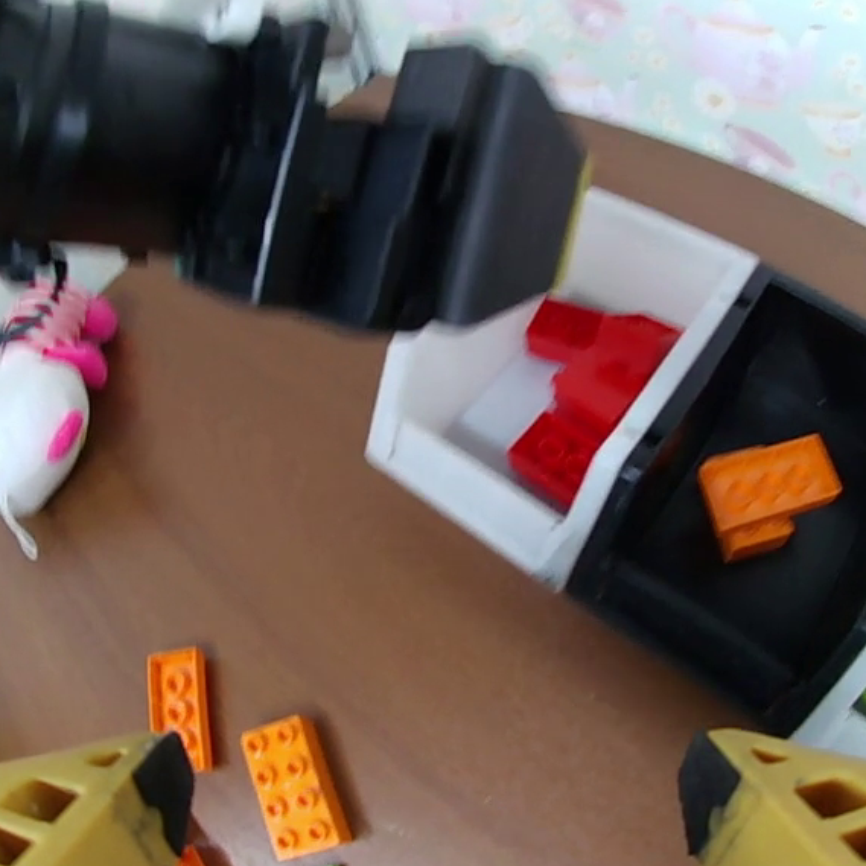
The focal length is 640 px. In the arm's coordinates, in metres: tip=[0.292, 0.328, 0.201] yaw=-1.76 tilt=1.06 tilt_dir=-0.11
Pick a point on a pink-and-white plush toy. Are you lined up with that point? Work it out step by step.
Pink-and-white plush toy: pixel (17, 422)
Spot straight below the gripper: (523, 806)
Gap right in the image ~ -0.302 m
Gap up in the image ~ 0.199 m
Image right, in the arm's axes = (cos(yaw), sin(yaw)) = (cos(-1.76), sin(-1.76)) = (-0.188, -0.982)
Image up, in the arm's axes = (-sin(yaw), cos(yaw)) = (0.982, -0.188)
Move = gap right * image right + gap up * image up = -0.302 * (-0.188, -0.982) + 0.199 * (0.982, -0.188) = (0.252, 0.259) m
Goal = tip + move = (0.292, 0.328) + (0.252, 0.259) = (0.544, 0.587) m
Distance to move = sqrt(0.252**2 + 0.259**2) = 0.361 m
Lined up (within 0.02 m)? 0.361 >= 0.02, so no
